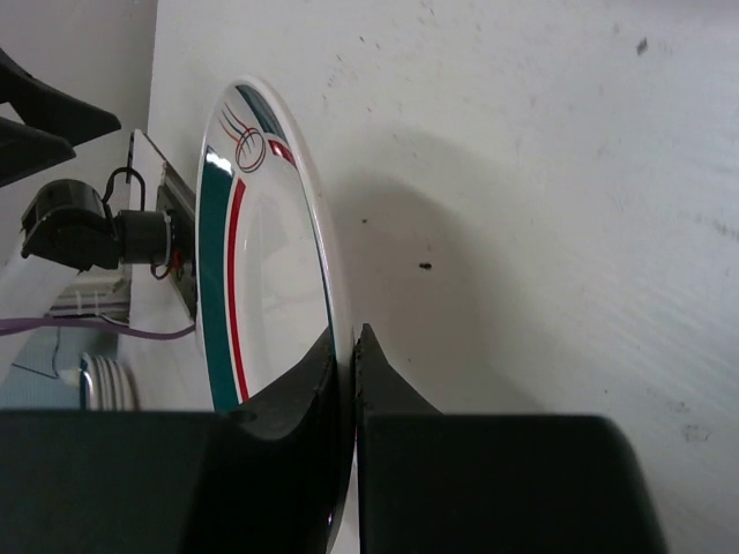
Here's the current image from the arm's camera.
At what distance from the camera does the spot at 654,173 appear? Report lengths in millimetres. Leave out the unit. 135
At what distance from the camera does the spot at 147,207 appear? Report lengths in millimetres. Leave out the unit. 661
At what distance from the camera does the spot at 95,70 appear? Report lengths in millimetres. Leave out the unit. 686
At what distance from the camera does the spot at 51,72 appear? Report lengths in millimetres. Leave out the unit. 658
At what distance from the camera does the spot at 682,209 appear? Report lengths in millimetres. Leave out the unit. 129
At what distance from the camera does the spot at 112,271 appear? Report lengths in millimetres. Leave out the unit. 796
